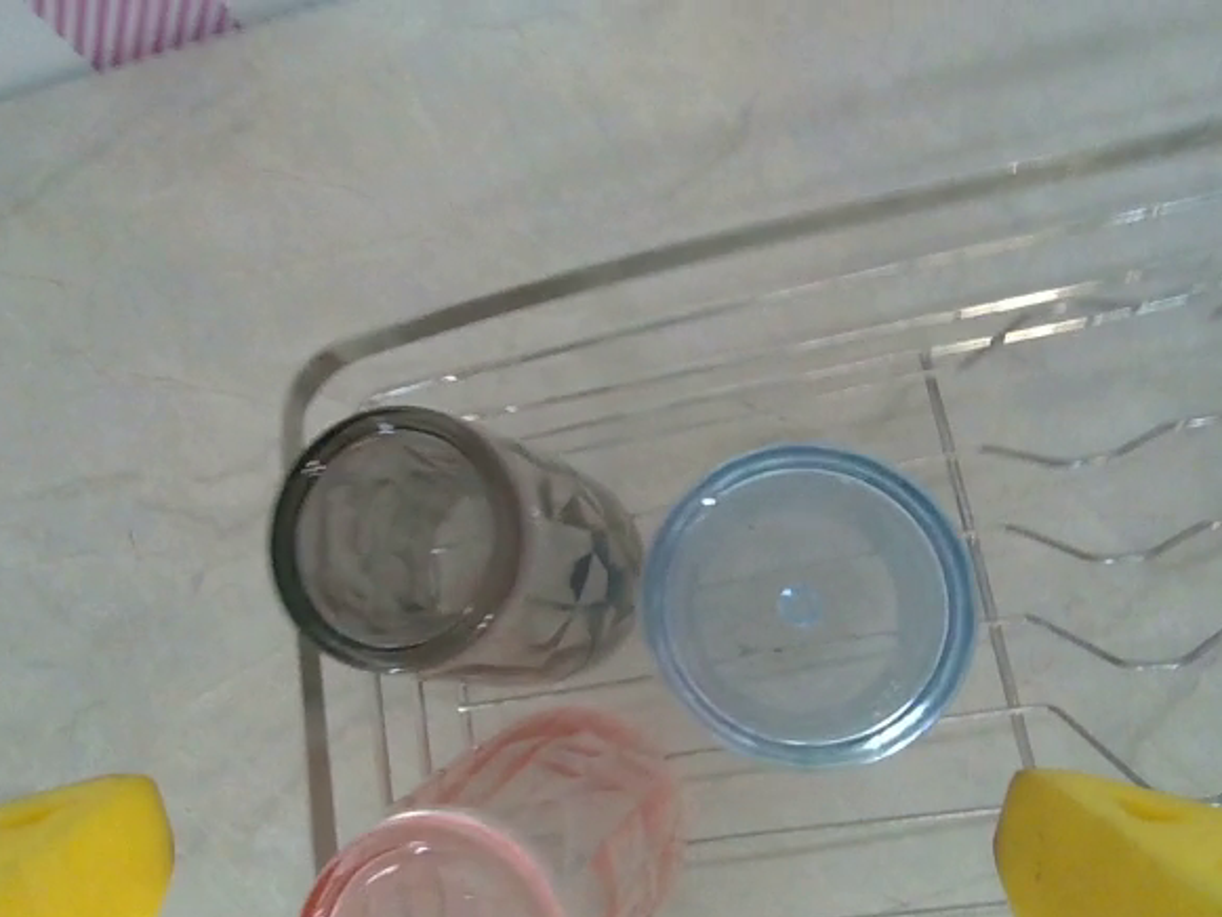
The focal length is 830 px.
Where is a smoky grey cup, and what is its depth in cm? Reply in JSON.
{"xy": [421, 537], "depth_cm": 18.2}
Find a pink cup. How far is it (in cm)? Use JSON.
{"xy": [465, 907], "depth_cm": 16.9}
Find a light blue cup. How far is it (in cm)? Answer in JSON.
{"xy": [808, 602], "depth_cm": 16.3}
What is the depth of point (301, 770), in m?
0.350
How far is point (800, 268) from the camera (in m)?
0.345
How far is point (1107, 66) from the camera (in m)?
0.334
